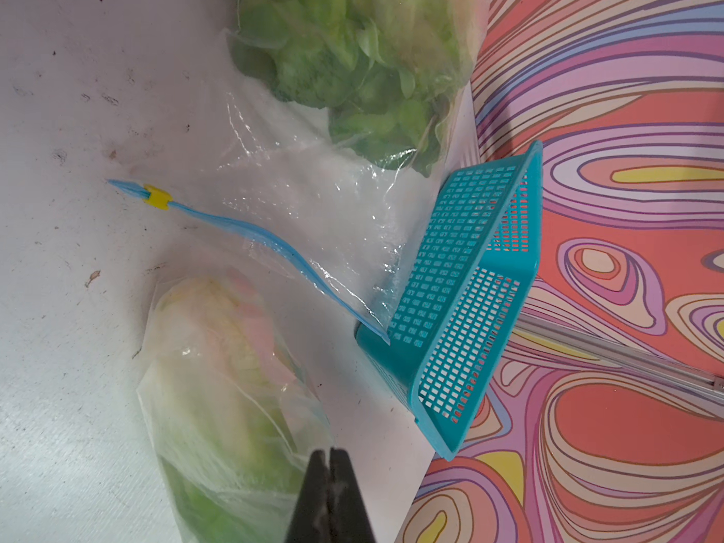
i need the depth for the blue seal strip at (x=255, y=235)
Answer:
Approximately 0.267 metres
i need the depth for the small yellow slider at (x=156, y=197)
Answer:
Approximately 0.201 metres
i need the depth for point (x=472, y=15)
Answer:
Approximately 0.278 metres
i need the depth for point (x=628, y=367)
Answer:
Approximately 0.830 metres
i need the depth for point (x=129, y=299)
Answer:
Approximately 0.202 metres
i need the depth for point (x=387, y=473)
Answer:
Approximately 0.598 metres
